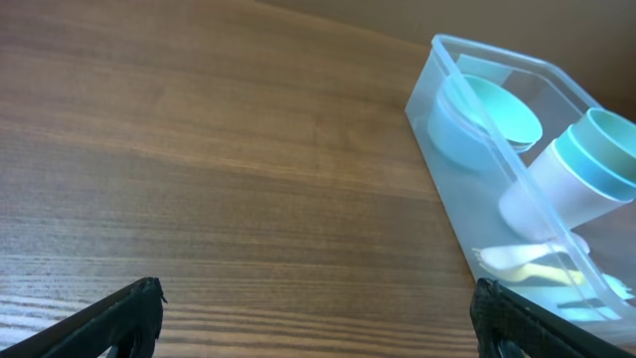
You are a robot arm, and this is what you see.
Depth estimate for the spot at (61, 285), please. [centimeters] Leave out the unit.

18.9

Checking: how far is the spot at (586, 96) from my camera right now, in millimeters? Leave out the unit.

362

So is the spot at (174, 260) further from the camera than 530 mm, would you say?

no

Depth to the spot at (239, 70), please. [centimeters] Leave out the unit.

38.6

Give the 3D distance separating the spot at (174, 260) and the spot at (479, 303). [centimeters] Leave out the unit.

19.2

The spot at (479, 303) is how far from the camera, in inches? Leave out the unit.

3.6

